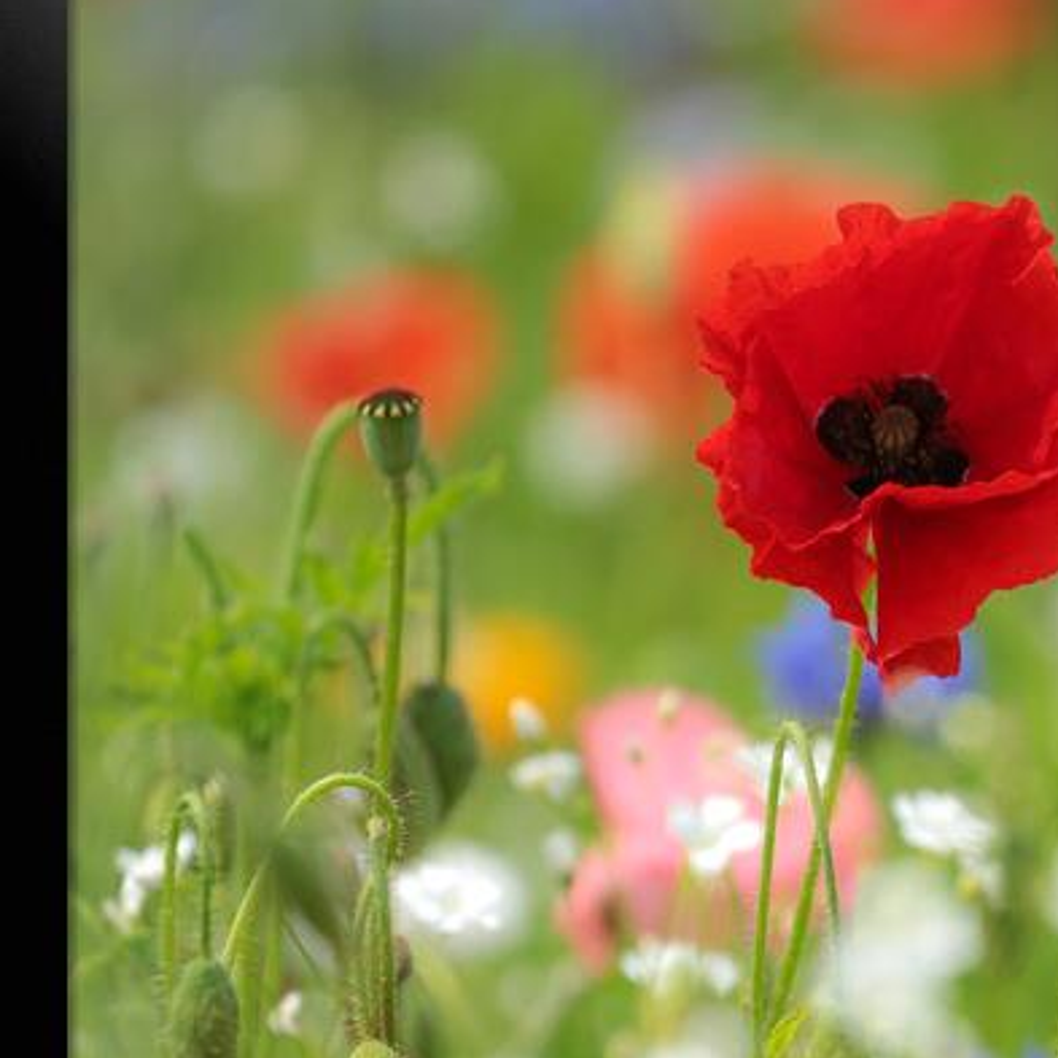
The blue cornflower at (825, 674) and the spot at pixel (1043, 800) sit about 5 cm from each other.
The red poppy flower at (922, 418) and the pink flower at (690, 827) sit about 12 cm from each other.
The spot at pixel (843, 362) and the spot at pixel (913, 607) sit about 5 cm from each other.
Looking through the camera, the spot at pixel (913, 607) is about 80 cm away.
